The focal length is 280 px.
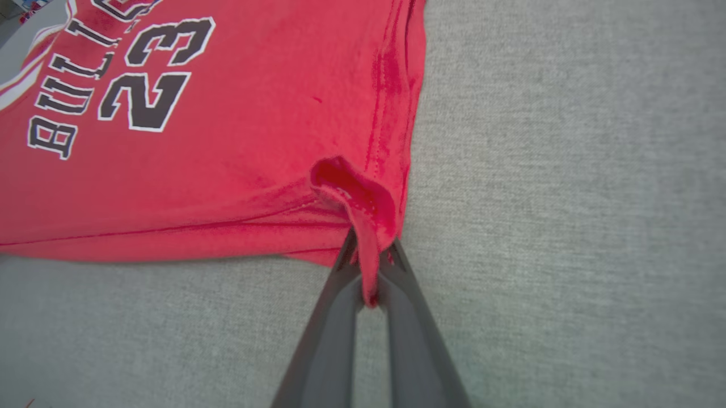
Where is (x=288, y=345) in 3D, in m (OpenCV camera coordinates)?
(-0.030, 0.059, 0.113)

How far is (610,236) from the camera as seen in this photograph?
0.310 ft

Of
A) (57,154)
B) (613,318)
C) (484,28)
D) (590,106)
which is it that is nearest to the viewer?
(613,318)

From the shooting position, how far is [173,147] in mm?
158

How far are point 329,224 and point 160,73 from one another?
0.548ft

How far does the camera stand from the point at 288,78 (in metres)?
0.150

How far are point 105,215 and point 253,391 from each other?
13.4 centimetres

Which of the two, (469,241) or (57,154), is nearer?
(469,241)

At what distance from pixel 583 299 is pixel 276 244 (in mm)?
118

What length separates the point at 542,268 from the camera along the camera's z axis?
3.82 inches

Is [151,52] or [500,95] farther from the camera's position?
[151,52]

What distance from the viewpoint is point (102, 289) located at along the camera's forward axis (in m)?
0.146

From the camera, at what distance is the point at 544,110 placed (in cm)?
11.3

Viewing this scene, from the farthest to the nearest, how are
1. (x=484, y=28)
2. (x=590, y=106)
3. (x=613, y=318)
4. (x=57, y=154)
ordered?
(x=57, y=154), (x=484, y=28), (x=590, y=106), (x=613, y=318)

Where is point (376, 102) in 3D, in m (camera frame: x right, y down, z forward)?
(0.007, -0.047, 0.130)

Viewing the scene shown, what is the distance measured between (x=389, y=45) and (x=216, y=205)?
114mm

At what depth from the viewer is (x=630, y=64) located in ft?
0.364

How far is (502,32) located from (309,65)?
9.7cm

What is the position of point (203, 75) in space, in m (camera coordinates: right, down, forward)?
(-0.098, -0.079, 0.169)

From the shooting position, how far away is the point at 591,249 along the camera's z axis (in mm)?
95

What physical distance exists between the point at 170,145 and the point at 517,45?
19.0cm

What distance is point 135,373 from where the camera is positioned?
0.129 m

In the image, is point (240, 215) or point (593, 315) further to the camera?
point (240, 215)
